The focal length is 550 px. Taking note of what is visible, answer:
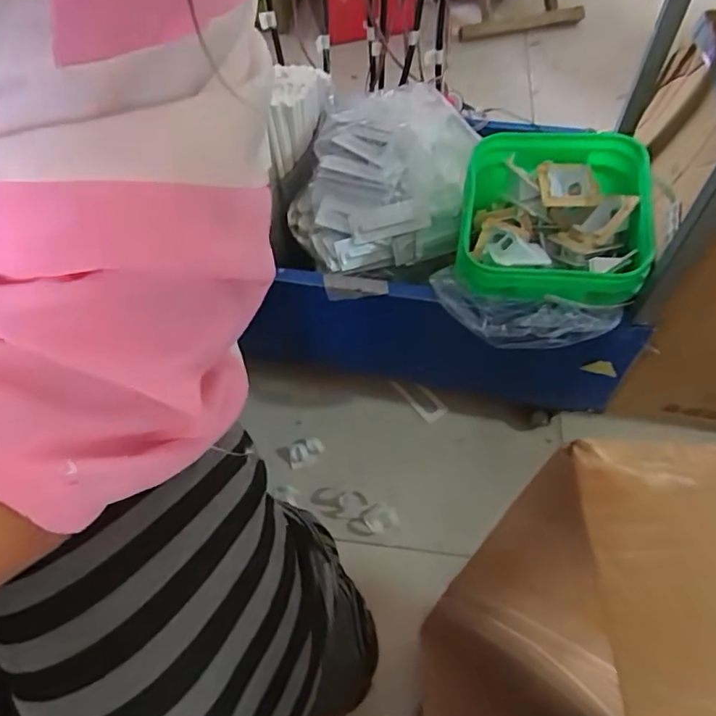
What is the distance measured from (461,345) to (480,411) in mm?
109

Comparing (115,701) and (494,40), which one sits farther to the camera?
(494,40)

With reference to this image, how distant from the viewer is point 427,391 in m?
0.874

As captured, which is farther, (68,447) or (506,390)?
(506,390)

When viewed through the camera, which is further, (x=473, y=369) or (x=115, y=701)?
(x=473, y=369)

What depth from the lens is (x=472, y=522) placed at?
2.742 feet

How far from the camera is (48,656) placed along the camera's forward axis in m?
0.207

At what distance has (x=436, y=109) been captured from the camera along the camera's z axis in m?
0.659

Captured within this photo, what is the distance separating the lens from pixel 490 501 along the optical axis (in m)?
0.823

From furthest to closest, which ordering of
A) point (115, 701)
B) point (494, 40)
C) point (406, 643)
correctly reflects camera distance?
1. point (494, 40)
2. point (406, 643)
3. point (115, 701)

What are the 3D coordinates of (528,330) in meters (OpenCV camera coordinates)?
(0.187, -0.030, 0.613)

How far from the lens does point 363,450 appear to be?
0.963 metres

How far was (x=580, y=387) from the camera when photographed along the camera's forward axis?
728 mm

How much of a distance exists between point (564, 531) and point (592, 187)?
1.732ft

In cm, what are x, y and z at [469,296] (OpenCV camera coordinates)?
(12.4, -6.9, 62.0)

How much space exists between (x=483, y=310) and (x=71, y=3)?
0.531m

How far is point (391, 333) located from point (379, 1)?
50.8 centimetres

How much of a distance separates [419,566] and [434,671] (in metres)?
0.114

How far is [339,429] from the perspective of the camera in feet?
3.219

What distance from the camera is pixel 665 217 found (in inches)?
27.53

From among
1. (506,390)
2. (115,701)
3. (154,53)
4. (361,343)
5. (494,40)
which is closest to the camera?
(154,53)

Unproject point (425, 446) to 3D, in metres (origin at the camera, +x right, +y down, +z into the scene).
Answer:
(0.111, 0.145, 0.912)

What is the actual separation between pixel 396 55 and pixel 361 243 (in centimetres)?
36.5
